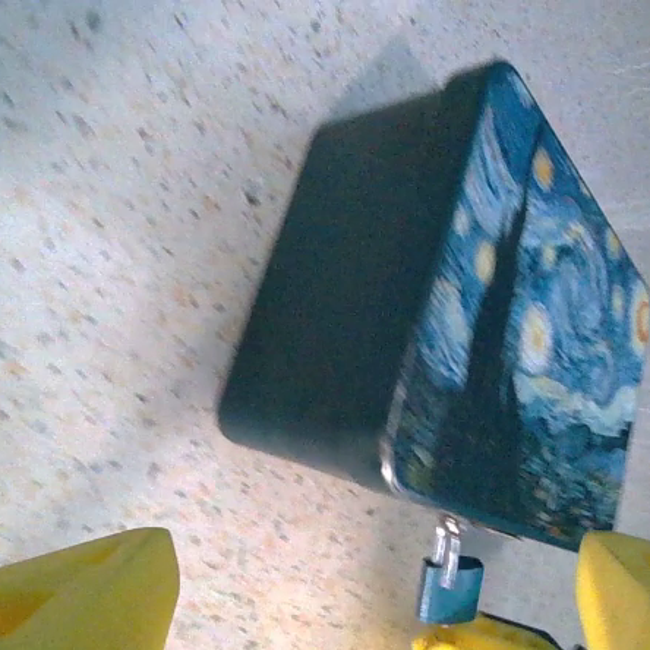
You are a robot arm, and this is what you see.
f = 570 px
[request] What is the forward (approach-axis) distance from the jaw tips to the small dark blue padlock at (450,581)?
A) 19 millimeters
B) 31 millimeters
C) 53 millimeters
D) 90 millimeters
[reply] D) 90 millimeters
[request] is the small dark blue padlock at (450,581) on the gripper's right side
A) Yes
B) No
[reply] A) Yes
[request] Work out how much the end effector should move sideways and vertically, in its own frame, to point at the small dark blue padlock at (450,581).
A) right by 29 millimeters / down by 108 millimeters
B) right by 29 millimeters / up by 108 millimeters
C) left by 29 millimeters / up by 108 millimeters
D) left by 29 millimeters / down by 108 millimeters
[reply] A) right by 29 millimeters / down by 108 millimeters
